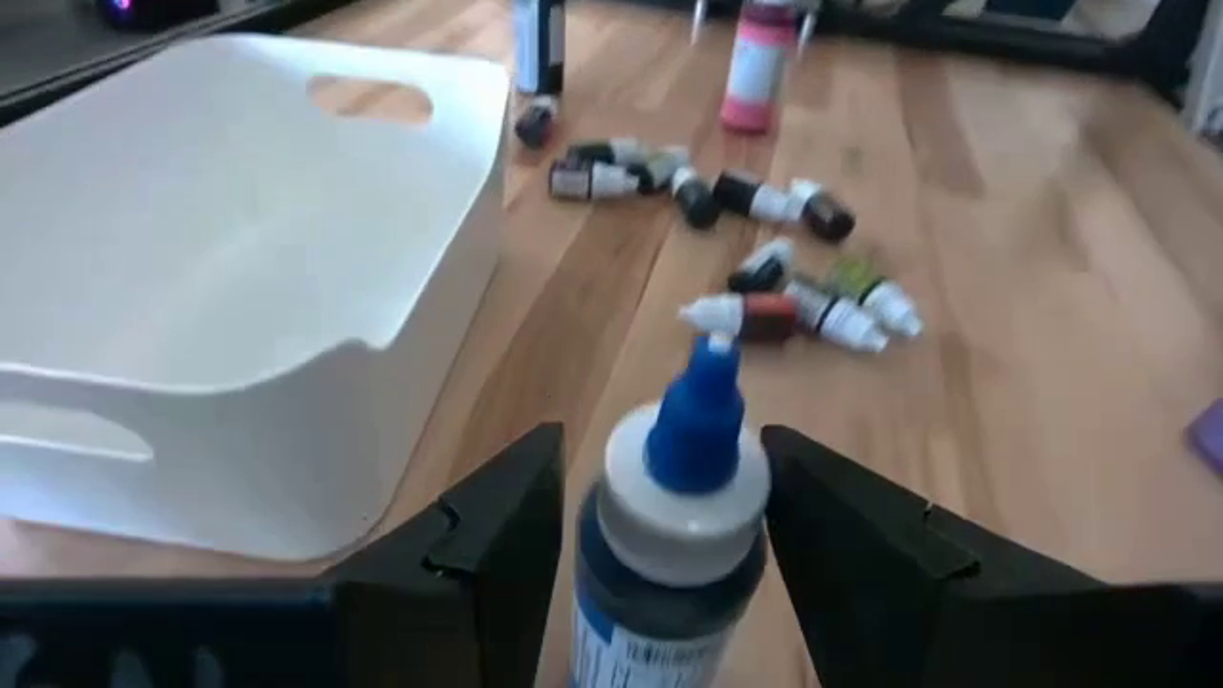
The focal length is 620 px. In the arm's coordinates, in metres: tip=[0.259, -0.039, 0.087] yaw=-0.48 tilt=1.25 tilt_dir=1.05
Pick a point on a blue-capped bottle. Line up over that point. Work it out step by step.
Blue-capped bottle: at (673, 526)
Where the gripper would land: (616, 676)
Gap right in the picture ≈ -0.003 m
Gap up in the picture ≈ -0.022 m (as if seen from straight overhead; perspective puts the point's pixel above the landing spot)
Picture right, in the arm's axes = (cos(yaw), sin(yaw)) = (cos(-0.48), sin(-0.48)) = (0.887, -0.462)
Picture up, in the arm's axes = (-sin(yaw), cos(yaw)) = (0.462, 0.887)
Move = gap right × picture right + gap up × picture up = -0.003 × (0.887, -0.462) + (-0.022) × (0.462, 0.887) = (-0.013, -0.018) m
Goal = tip + move = (0.259, -0.039) + (-0.013, -0.018) = (0.246, -0.057) m
Length of the move = √((-0.013)² + (-0.018)²) = 0.022 m
Already lined up (within 0.02 m)? 0.022 ≥ 0.02, so no
